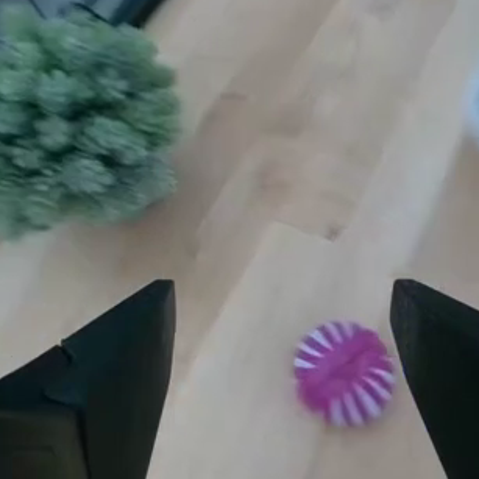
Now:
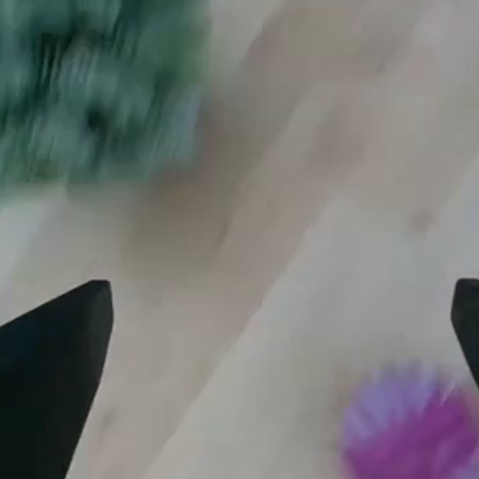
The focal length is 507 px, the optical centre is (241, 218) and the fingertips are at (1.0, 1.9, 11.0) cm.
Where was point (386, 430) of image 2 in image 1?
[321, 359]
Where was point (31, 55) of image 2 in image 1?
[68, 122]
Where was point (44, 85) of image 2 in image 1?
[74, 142]
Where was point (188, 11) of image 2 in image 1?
[165, 95]
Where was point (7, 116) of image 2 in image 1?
[46, 164]
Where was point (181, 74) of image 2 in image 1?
[165, 135]
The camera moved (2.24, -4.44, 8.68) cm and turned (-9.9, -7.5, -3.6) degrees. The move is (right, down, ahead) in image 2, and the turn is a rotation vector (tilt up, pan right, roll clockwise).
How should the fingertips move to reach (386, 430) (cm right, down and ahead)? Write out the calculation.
In image 1: (321, 359)
Lens distortion: small
Corrected for the turn = (321, 359) rotated by (9.9, 7.5, 3.6) degrees = (381, 277)
Parallax in y = 277 - 430 = -153 px
Pixels from centre = 277 - 218 = 59 px
Depth = (focal length * move down - pixels from centre * move ahead) / parallax = (507 * (-4.44) - 59 * 8.68) / (-153) = (-2251.08 - 512.12) / (-153) = -2763.2 / (-153) = 18.1 cm
Right of the camera = (x - centre x) * depth / focal length = (386 - 241) * 18.1 / 507 = 5.2 cm
Down from the camera = (y - centre y) * depth / focal length = (430 - 218) * 18.1 / 507 = 7.6 cm
From the fingertips = (right, down, depth) - fingertips = (5.2, 7.6, 18.1) - (1.0, 1.9, 11.0) = (4.2, 5.7, 7.1) cm
Would closing now pinch that exact spot? no
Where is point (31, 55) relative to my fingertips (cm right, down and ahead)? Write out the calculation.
In image 1: (68, 122)
Lens distortion: small
Corrected for the turn = (68, 122) rotated by (9.9, 7.5, 3.6) degrees = (142, 23)
Parallax in x = 142 - 31 = 111 px
Pixels from centre = 142 - 241 = -99 px
Depth = (focal length * move right - pixels from centre * move ahead) / parallax = (507 * 2.24 - (-99) * 8.68) / 111 = (1135.68 - (-859.32)) / 111 = 1995 / 111 = 18.0 cm
Right of the camera = (x - centre x) * depth / focal length = (31 - 241) * 18.0 / 507 = -7.5 cm
Down from the camera = (y - centre y) * depth / focal length = (55 - 218) * 18.0 / 507 = -5.8 cm
From the fingertips = (right, down, depth) - fingertips = (-7.5, -5.8, 18.0) - (1.0, 1.9, 11.0) = (-8.5, -7.7, 7.0) cm
Would closing now pinch that exact spot? no
